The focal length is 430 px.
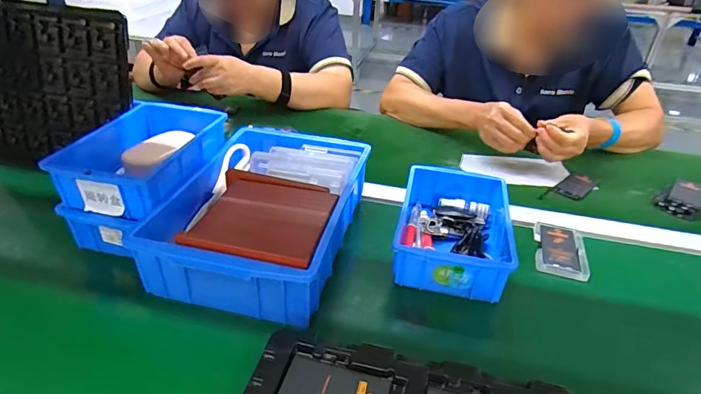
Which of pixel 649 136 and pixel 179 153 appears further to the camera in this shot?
pixel 649 136

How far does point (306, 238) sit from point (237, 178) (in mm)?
133

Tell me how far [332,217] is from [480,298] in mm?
194

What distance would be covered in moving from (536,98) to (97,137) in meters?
0.856

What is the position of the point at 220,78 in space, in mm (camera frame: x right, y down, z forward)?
(-255, -232, 844)

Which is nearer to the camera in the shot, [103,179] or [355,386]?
[355,386]

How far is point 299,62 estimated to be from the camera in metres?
1.066

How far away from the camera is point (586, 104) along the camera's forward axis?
96.7 cm

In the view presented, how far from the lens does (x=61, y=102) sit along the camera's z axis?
68.0 centimetres

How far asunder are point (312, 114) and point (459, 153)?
0.350 m

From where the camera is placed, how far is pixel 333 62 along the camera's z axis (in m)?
1.031

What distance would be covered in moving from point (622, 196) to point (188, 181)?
680 mm

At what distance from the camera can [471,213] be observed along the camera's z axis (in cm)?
61.8

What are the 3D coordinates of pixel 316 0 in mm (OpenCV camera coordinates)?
(-84, -490, 1073)

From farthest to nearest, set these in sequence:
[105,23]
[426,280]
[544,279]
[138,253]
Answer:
1. [105,23]
2. [544,279]
3. [426,280]
4. [138,253]

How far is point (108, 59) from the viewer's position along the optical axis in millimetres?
651

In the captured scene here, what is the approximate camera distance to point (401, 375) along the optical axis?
0.377 m

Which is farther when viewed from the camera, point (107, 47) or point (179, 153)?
point (107, 47)

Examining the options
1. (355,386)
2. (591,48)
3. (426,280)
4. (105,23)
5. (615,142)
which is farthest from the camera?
(591,48)

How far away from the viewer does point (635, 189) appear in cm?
74.1

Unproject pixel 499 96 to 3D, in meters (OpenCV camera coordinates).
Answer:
(0.337, -0.227, 0.971)

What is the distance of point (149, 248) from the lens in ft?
1.472

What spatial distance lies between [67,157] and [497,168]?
657 millimetres
